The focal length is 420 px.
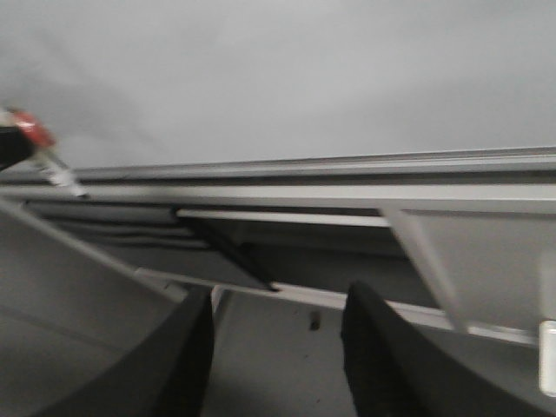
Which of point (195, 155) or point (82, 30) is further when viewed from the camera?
point (195, 155)

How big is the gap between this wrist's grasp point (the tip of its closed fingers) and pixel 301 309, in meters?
1.198

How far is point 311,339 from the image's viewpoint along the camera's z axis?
1212 millimetres

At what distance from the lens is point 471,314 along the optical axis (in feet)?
1.886

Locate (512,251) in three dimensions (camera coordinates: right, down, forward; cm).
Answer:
(21.4, 4.8, 39.7)

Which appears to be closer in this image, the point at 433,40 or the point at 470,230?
the point at 433,40

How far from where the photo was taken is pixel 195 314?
94 millimetres

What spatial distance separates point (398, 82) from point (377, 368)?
20.9 cm

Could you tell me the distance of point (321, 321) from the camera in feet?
4.019

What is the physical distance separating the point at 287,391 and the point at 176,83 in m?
1.042

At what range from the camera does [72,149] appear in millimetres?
484

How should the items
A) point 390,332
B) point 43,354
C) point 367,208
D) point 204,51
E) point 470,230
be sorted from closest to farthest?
point 390,332, point 204,51, point 470,230, point 367,208, point 43,354

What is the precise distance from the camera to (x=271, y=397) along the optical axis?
1175 mm

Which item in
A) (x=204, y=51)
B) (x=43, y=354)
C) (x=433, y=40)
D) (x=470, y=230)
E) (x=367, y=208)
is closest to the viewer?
(x=433, y=40)

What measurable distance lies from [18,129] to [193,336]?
0.762ft

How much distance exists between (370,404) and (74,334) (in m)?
1.157

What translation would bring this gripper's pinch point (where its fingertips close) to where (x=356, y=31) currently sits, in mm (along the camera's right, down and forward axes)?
(41, -125, 120)

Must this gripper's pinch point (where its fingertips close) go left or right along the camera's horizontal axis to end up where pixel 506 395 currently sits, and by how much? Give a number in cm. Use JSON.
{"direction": "right", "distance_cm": 3.3}

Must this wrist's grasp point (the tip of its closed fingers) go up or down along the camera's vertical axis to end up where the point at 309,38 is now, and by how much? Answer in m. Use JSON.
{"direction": "up", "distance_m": 0.126}

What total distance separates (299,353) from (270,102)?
1.033 meters

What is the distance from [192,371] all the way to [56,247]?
107.1 cm

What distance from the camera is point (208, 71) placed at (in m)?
0.299

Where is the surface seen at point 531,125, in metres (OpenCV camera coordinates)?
(0.150, -0.045, 0.258)

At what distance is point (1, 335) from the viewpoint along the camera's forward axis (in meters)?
0.926

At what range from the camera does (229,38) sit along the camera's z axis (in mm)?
267

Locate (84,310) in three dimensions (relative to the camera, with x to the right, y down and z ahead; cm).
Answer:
(-50.1, 28.2, 109.1)

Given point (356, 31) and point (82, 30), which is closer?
point (356, 31)
